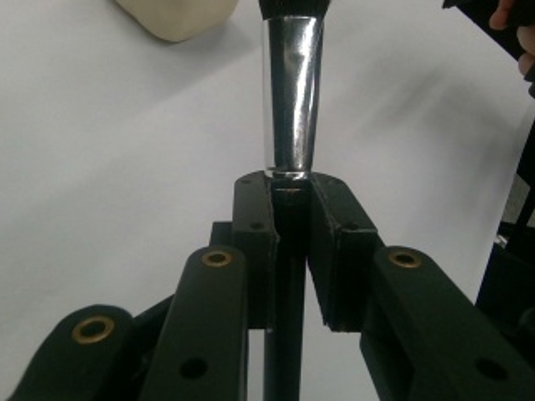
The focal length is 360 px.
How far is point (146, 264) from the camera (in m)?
0.183
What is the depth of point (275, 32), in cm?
7.9
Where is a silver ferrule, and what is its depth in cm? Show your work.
Position in the image: (291, 32)
Opposite edges: (264, 97), (316, 97)
Apparent size = 316 - 264 = 52 px
True size ≈ 1.2 cm
Depth = focal length * true size / apparent size = 360 * 1.2 / 52 = 8.3 cm
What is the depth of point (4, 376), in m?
0.143
